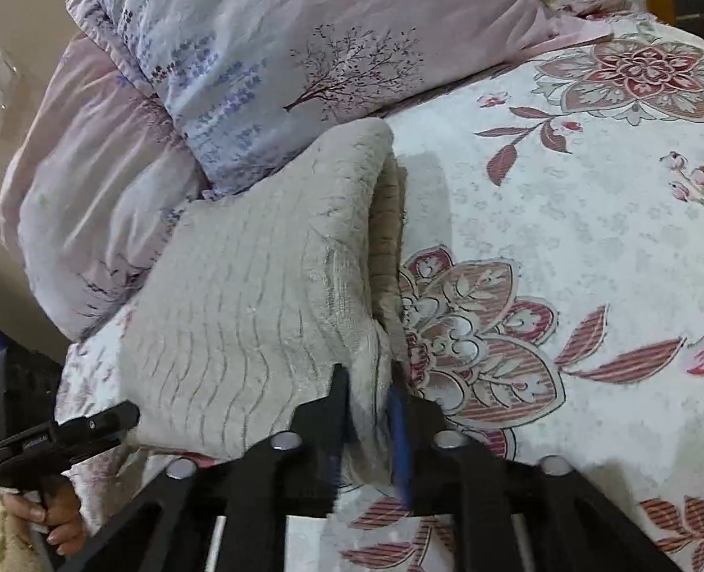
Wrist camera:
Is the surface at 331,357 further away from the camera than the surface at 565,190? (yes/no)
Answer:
No.
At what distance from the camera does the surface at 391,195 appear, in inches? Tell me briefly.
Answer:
In this image, the depth of the surface at 391,195 is roughly 8.4 in.
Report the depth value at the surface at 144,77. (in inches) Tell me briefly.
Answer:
Measured from the camera, the surface at 144,77 is 11.9 in away.
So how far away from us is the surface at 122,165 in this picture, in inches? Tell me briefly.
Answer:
The z-distance from the camera to the surface at 122,165 is 13.4 in.
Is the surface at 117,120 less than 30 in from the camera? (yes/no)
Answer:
Yes.
